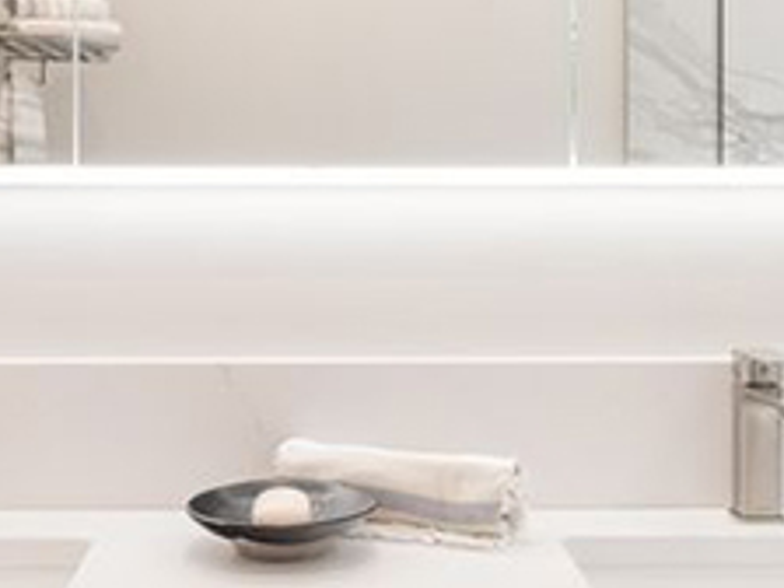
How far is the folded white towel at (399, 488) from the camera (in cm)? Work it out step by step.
Edge pixels: (274, 472), (523, 496)
Physical size: about 25.4 cm
Size in pixels = sqrt((523 - 274)^2 + (496 - 472)^2) = 250 px
Focal length: about 1430 px
Distance from the camera = focal length * physical size / size in pixels = 1430 * 25.4 / 250 = 145.3 cm
